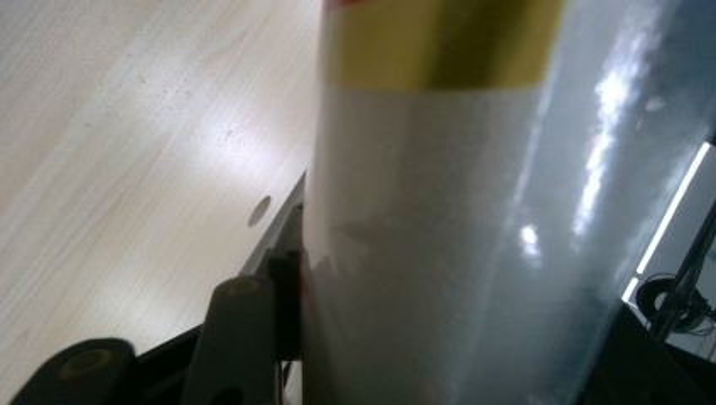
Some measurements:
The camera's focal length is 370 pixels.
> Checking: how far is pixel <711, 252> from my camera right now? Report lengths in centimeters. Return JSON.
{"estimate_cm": 183.1}
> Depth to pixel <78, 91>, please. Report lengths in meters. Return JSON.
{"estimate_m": 0.168}
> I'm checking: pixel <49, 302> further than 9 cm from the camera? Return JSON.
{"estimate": true}
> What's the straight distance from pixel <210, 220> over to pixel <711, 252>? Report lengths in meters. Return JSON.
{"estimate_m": 2.427}
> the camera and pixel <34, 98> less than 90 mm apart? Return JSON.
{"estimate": false}
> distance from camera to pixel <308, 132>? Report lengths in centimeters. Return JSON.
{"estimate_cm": 50.8}
